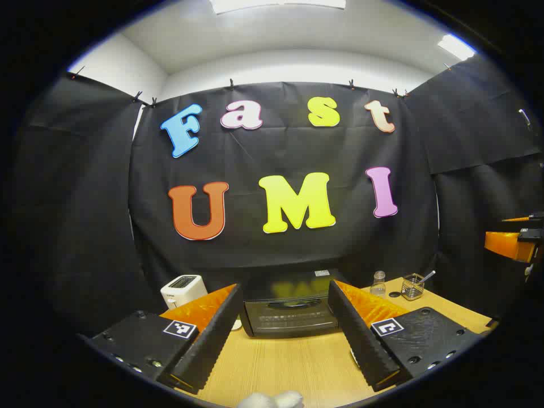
(1) How far away from the viewer does the black electric oven at pixel (x=288, y=314) sit? No need to be exact.
Solution: around 15 inches
(2) depth from camera for the white toaster at pixel (x=183, y=290)
No need to be exact.
Solution: around 19 inches
(3) camera to the surface at (x=377, y=210) distance pls
No need to be exact.
Solution: around 29 inches
(4) Distance of the surface at (x=391, y=85) from the lens? No need to be exact.
Solution: around 32 inches
(5) Between the white toaster at pixel (x=183, y=290) and the surface at (x=420, y=253), what's the distance? No need to be exact.
Solution: around 45 inches
